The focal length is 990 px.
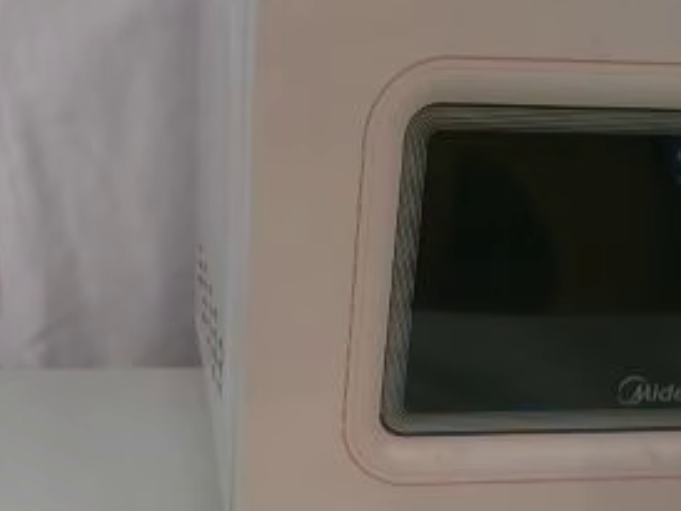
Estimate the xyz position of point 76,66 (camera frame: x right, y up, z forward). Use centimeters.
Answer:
(-16.8, 11.9, 63.1)

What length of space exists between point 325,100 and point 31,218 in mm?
378

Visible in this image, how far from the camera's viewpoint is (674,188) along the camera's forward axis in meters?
0.370

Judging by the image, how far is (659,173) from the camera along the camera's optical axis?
0.367 m

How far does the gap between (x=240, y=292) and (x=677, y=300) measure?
0.167m

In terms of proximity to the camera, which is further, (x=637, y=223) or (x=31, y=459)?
(x=31, y=459)

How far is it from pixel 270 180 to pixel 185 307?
0.367 metres

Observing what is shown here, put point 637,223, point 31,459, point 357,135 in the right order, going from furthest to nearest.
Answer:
1. point 31,459
2. point 637,223
3. point 357,135

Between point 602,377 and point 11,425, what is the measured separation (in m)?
0.314

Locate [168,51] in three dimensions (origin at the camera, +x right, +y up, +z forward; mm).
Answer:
(-111, 129, 641)

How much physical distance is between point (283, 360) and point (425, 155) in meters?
0.087

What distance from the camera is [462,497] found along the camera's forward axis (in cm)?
39.2

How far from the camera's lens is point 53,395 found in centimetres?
56.9

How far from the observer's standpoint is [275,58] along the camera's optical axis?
0.319 m

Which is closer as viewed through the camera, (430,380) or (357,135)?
(357,135)

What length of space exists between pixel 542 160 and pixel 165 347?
0.397 m

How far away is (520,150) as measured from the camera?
352 mm

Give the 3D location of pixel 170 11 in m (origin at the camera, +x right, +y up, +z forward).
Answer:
(-0.108, 0.153, 0.635)

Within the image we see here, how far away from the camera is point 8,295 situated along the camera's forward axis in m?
0.658

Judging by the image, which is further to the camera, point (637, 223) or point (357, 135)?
point (637, 223)

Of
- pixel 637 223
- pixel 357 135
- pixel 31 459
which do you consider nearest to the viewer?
pixel 357 135

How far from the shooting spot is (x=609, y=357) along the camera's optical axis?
1.274 ft

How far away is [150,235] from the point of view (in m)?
0.667
